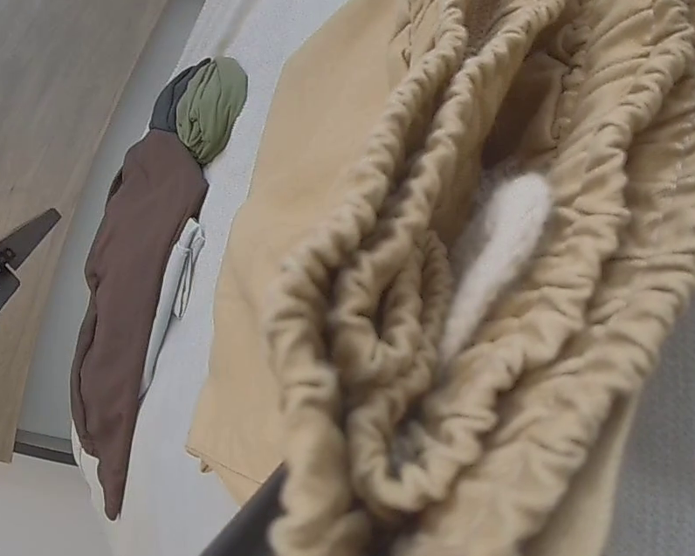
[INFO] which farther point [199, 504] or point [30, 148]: point [30, 148]
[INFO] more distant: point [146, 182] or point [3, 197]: point [3, 197]
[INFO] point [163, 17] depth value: 99.6 cm
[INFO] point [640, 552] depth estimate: 8.4 cm
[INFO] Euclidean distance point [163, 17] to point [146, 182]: 78.0 cm
